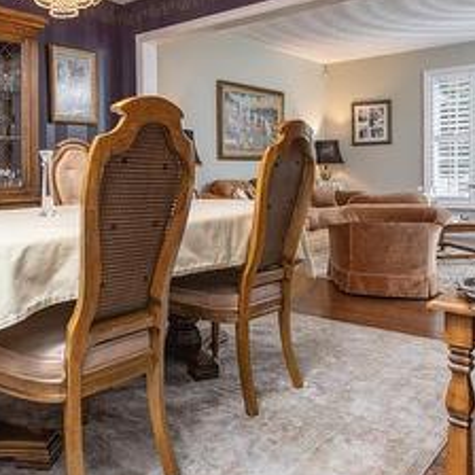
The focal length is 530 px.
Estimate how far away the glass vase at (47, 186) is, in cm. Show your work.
Opposite edges: (46, 149), (47, 216)
Real span ≈ 27.8 cm
Span in pixels = √((47 − 46)² + (216 − 149)²) = 67 px
Distance from the camera = focal length × real span ÷ span in pixels = 530 × 27.8 ÷ 67 = 219.9 cm
